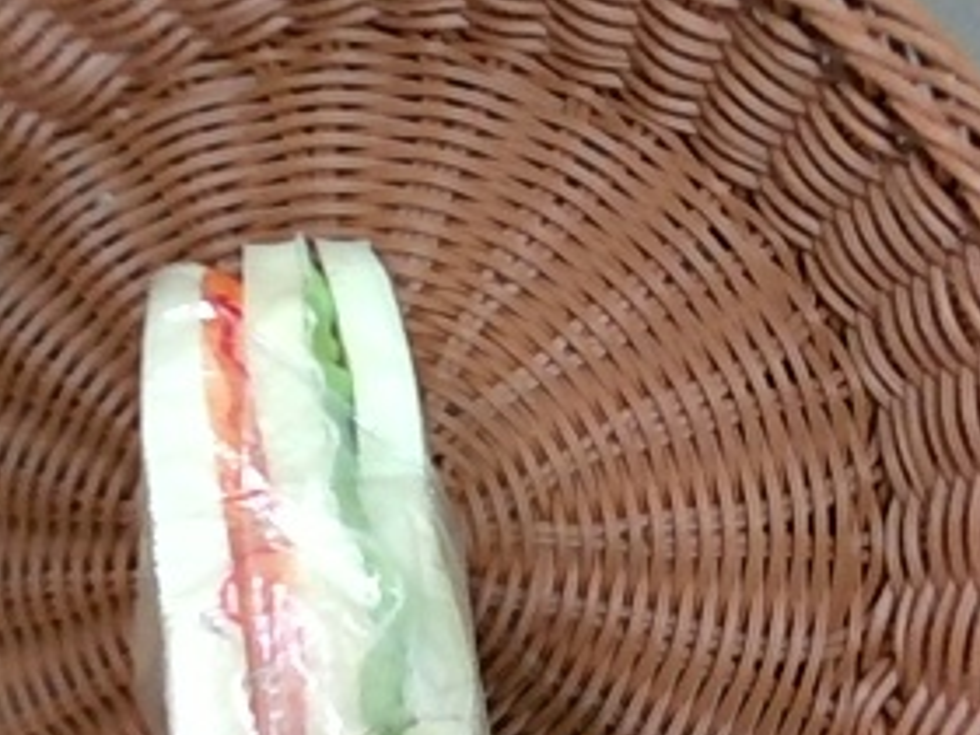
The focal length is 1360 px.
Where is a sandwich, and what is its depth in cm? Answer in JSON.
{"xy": [306, 670], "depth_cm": 20.8}
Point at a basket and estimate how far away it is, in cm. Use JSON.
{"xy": [803, 320], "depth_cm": 28.3}
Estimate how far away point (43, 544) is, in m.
0.301
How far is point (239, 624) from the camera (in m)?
0.214
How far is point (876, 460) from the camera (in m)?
0.281
